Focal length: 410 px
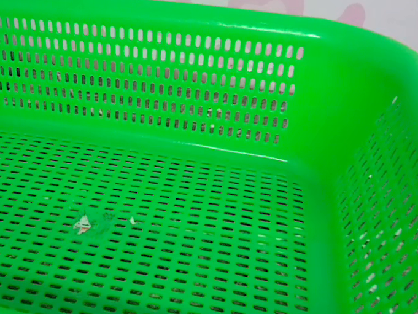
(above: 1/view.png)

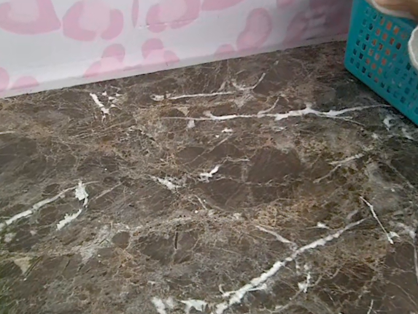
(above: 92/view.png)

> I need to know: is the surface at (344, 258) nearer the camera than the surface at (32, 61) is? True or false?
True.
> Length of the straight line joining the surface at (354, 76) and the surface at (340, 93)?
5.0 cm.
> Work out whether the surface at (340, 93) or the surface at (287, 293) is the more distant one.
The surface at (340, 93).
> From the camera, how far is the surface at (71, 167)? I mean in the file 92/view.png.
40.1 cm.
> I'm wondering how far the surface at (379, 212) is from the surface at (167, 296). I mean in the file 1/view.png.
12.2 cm.
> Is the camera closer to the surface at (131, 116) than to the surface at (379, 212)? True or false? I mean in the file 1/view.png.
False.
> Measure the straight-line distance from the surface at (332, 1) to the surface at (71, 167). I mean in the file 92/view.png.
47.4 cm.
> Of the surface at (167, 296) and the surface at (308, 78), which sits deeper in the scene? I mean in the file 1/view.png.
The surface at (308, 78).
